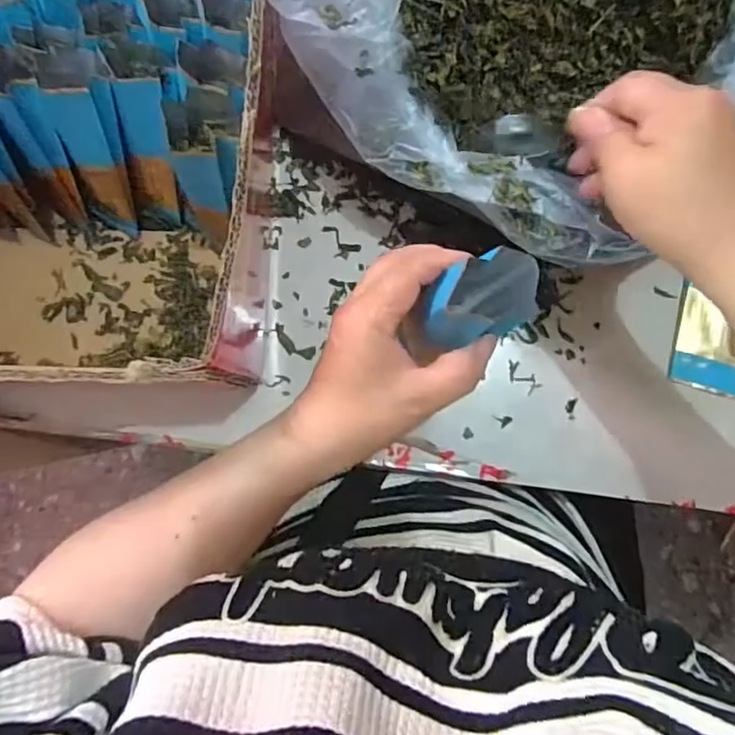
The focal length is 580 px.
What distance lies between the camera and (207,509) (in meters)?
0.313

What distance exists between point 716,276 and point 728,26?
0.178m

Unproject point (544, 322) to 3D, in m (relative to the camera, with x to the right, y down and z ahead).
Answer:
(0.128, -0.037, 0.417)

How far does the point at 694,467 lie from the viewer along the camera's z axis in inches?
16.20

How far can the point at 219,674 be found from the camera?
0.234m

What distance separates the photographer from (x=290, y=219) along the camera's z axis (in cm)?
42.8

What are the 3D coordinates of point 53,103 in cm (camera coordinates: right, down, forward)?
(-17.5, -14.9, 30.4)

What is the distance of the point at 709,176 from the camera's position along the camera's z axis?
0.238 metres

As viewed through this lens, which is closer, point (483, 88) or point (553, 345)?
point (483, 88)

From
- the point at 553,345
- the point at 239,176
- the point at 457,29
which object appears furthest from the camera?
the point at 553,345

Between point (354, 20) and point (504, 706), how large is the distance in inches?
12.89

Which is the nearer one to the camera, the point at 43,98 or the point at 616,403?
the point at 43,98

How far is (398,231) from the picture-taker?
1.384 ft

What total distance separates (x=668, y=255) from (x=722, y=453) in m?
0.209

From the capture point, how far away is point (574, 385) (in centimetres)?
41.6

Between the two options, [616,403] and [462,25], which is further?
[616,403]

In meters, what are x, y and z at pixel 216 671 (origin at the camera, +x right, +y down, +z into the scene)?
(-0.054, 0.105, 0.235)

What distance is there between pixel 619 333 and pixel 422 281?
0.632 feet

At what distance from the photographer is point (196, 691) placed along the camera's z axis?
22.8cm

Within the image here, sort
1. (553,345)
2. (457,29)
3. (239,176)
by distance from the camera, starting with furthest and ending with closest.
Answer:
1. (553,345)
2. (457,29)
3. (239,176)

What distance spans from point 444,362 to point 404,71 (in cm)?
17.3

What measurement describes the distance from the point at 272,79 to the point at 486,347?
278mm

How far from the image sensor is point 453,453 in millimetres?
412
